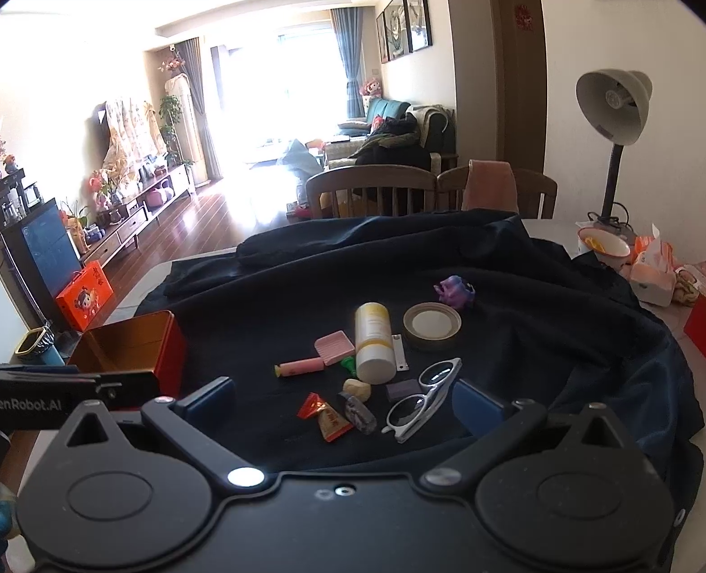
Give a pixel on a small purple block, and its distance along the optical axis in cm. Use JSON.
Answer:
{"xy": [401, 391], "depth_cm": 34.4}

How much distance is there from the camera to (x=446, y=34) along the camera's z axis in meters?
1.638

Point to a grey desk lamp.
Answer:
(612, 113)

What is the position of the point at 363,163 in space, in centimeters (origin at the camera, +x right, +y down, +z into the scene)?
(6.5, -72.8, 188.9)

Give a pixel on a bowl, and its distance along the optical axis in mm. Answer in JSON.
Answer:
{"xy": [603, 244], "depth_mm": 488}

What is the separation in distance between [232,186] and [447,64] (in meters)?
3.193

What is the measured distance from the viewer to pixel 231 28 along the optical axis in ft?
11.331

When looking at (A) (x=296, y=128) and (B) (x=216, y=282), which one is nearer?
(B) (x=216, y=282)

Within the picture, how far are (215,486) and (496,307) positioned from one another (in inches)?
17.52

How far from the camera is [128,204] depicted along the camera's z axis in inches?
106.24

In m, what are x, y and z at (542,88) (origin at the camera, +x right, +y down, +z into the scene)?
(1.328, -1.412, 1.773)

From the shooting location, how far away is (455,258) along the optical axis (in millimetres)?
539

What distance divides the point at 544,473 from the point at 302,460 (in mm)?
289

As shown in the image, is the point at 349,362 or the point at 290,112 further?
the point at 290,112

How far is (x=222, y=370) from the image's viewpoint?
16.05 inches

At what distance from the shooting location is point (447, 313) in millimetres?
431

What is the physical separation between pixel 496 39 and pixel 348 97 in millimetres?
3001

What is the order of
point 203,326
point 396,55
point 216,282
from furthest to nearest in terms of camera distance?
point 396,55, point 216,282, point 203,326

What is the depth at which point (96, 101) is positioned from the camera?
7.436ft

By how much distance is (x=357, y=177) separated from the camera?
1.111 metres
